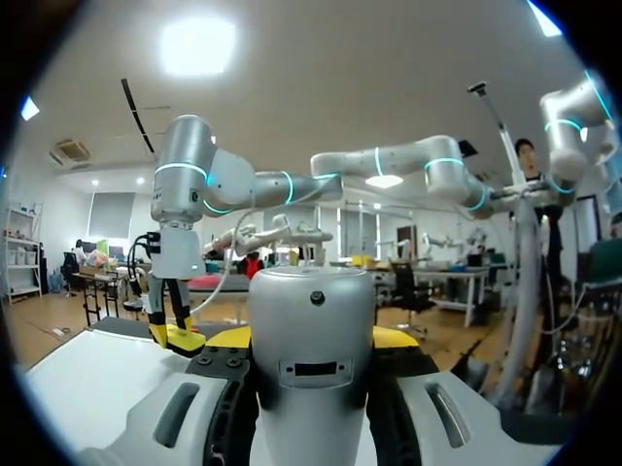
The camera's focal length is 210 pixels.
Operator: distance point <474, 354> and point <452, 228>
[A] 11.6ft [B] 23.2ft
Robot: A
Operator: What's the distance to point <184, 94> from the camera position?
[A] 4.8ft [B] 2.5ft [C] 9.2ft
Robot: A
Operator: In this picture, how far from the camera is point <465, 199>?
[A] 1.7ft [B] 6.1ft [C] 3.2ft [D] 0.9ft
Robot: A
Operator: If you measured from the camera, would point <395, 162> or point <452, 228> be closer?
[A] point <452, 228> [B] point <395, 162>
Robot: B
Operator: Figure out whether point <474, 354> or point <248, 90> is nearer the camera.
[A] point <248, 90> [B] point <474, 354>
Robot: B
Operator: Point <395, 162> from point <184, 94>, distance?
[A] 7.7ft [B] 15.4ft
Robot: A
Operator: What is the Euclidean distance between point <248, 90> and point <465, 199>?
[A] 14.8ft [B] 3.5ft [C] 7.2ft
Robot: C
Operator: How far away does point <384, 174> sit from the point where this was shot?
[A] 0.9ft [B] 1.9ft
Robot: B
